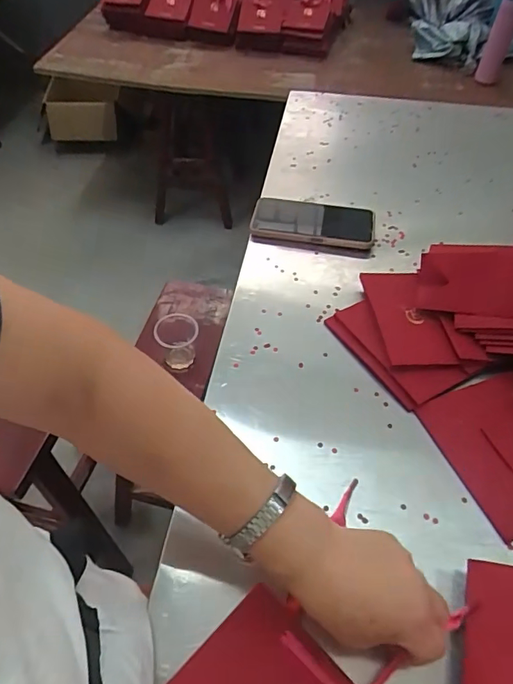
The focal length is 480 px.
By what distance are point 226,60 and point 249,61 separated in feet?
0.377

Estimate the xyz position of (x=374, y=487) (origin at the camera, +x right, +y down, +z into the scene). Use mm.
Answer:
(106, 132, 432)

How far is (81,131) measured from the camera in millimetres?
2060

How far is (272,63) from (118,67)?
515 mm

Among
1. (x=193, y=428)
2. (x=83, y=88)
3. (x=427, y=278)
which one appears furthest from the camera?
(x=83, y=88)

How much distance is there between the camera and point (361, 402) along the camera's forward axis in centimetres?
49.2

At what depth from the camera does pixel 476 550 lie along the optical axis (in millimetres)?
403

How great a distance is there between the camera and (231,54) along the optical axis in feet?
5.262

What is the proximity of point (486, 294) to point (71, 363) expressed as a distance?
430 mm

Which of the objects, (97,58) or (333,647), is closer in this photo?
(333,647)

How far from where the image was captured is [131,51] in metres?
1.525

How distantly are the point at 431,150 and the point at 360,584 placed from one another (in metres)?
0.710

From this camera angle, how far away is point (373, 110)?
0.862 metres

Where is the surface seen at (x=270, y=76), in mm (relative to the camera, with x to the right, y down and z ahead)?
(41, -783, 1411)

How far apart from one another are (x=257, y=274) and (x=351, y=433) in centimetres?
24.1

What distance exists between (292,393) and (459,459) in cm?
17.1

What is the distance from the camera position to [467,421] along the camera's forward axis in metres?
0.473

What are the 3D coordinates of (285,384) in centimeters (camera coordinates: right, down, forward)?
(3.0, 4.4, 50.7)

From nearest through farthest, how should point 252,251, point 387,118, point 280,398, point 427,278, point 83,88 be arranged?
point 280,398, point 427,278, point 252,251, point 387,118, point 83,88

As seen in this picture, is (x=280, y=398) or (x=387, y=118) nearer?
(x=280, y=398)

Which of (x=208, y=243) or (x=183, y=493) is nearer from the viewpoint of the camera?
(x=183, y=493)

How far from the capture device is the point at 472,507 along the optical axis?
0.426 m

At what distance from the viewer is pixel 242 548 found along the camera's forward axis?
1.072 feet
